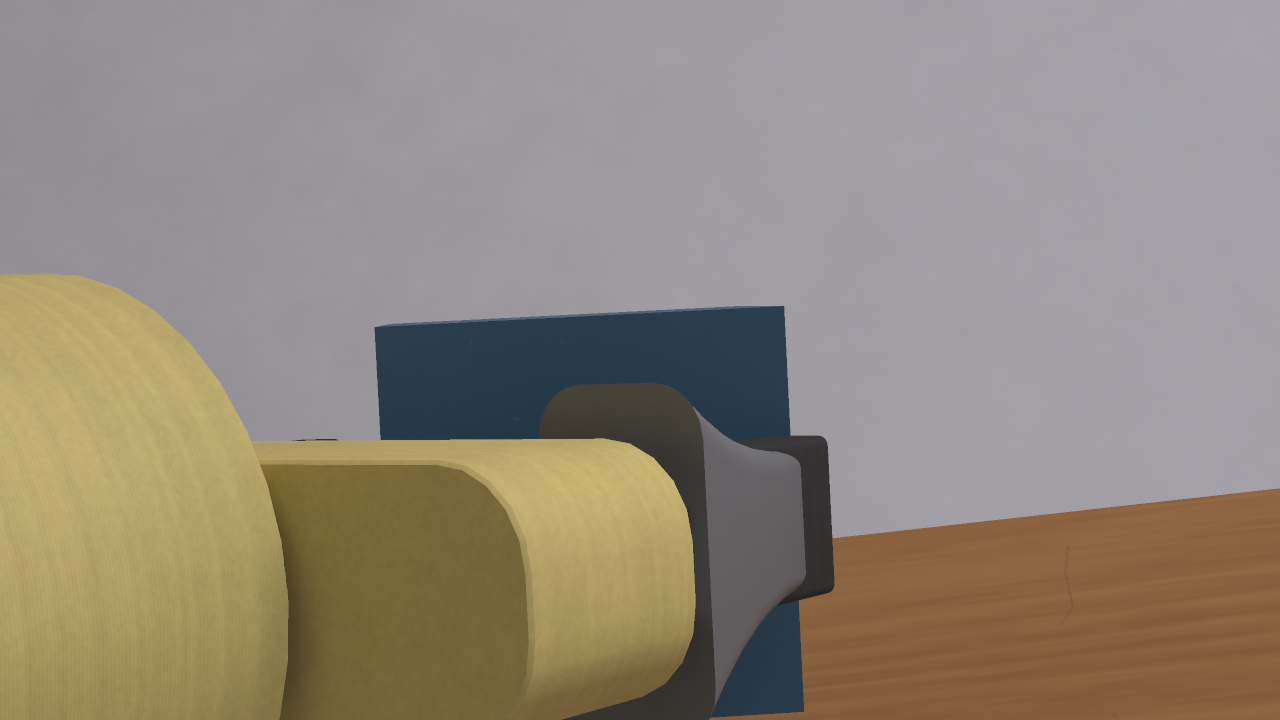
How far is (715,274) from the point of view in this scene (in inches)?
49.77

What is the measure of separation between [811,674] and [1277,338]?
0.847 meters

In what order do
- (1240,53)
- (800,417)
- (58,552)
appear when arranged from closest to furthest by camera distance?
(58,552) < (800,417) < (1240,53)

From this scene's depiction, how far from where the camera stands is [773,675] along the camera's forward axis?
1.028 ft

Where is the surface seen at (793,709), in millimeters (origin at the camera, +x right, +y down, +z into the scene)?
(21, 47, 314)

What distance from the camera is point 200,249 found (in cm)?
127.1

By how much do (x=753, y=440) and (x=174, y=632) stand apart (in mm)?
95

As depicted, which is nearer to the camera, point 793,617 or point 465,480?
point 465,480

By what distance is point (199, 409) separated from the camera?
240 millimetres

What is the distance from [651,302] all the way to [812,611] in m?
0.795

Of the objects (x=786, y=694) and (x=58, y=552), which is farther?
(x=786, y=694)

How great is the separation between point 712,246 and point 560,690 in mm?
1045

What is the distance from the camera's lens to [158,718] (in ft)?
0.748

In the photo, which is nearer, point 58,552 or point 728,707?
point 58,552

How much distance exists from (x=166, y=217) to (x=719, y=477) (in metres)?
1.058

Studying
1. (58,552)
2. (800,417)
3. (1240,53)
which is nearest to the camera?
(58,552)

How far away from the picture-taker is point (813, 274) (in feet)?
4.147

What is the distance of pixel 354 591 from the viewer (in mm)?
239

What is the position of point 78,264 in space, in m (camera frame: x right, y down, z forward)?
(-0.303, -0.052, 1.267)

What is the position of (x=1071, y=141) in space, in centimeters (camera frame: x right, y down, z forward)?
(24.0, -12.1, 130.1)

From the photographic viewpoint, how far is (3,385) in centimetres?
22.4

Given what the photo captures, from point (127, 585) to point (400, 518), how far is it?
2.8cm

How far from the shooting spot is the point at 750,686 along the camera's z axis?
31.3cm
